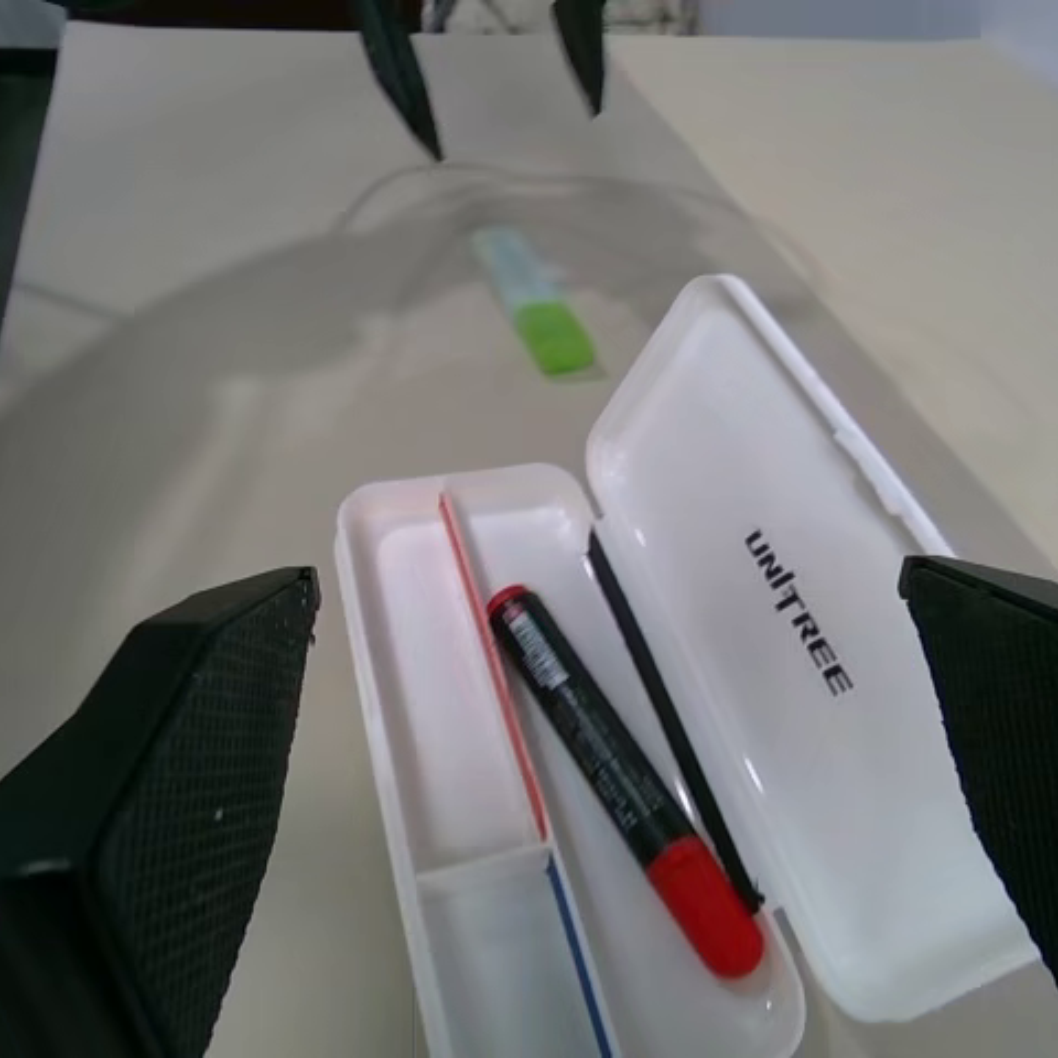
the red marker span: 0.12 metres.
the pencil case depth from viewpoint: 0.23 metres.
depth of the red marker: 0.23 metres.
